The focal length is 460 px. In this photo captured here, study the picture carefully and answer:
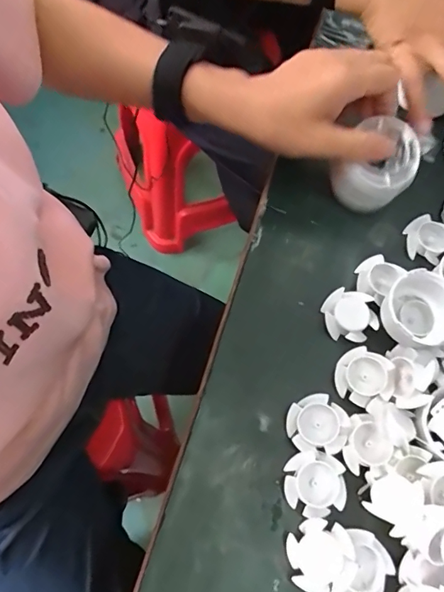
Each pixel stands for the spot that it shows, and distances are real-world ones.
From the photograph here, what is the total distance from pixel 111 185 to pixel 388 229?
0.886 metres

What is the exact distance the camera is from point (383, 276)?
36.2cm

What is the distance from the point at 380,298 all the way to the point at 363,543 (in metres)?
0.170

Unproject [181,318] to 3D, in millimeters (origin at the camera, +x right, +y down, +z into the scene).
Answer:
(-54, 30, 607)

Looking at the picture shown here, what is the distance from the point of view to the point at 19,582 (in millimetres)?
438

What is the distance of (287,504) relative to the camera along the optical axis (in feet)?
0.992

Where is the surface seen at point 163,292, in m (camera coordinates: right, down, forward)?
(-0.078, -0.005, 0.614)

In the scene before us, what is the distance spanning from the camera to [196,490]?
303mm

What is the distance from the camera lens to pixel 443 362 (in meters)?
0.340

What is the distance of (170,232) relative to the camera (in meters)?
1.087

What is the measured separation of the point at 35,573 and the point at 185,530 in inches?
9.88

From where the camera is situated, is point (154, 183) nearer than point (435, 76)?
No

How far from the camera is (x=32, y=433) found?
39.0 centimetres

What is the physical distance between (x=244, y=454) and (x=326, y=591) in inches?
3.65

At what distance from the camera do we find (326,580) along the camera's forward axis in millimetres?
274

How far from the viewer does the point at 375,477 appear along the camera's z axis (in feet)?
0.988

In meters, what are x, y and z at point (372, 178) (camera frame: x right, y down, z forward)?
(0.113, -0.089, 0.343)

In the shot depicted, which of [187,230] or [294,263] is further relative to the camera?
[187,230]

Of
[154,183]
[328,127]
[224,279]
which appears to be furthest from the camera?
[224,279]

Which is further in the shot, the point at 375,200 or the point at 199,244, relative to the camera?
the point at 199,244

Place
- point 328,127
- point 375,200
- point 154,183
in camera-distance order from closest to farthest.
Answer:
1. point 328,127
2. point 375,200
3. point 154,183

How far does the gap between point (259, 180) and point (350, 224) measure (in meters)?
0.310

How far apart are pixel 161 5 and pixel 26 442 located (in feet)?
1.858
